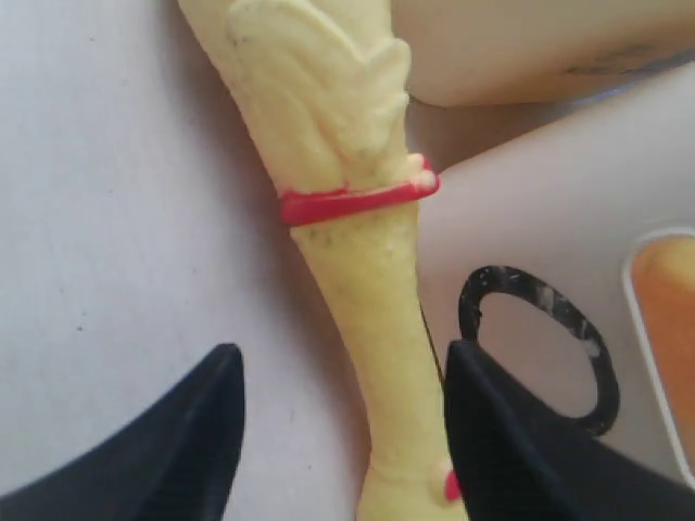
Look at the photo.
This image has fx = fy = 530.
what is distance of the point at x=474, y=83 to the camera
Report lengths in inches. Approx. 9.6 in
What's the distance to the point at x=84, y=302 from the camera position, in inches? Approx. 6.0 in
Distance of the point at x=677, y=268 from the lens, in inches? Approx. 5.6 in
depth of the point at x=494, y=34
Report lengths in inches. Approx. 8.2 in
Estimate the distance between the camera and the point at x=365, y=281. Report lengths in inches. Approx. 6.4 in
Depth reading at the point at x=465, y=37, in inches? Approx. 8.5 in
